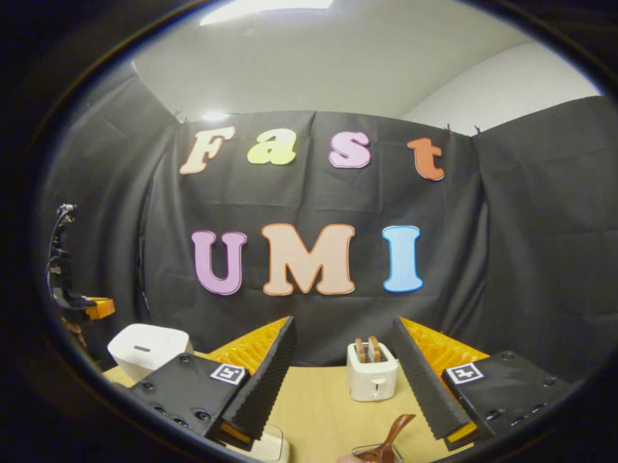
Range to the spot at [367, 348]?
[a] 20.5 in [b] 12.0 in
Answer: a
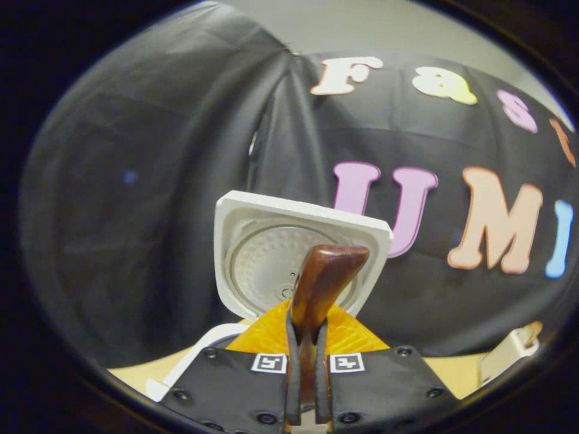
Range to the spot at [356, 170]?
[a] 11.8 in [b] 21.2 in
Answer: b
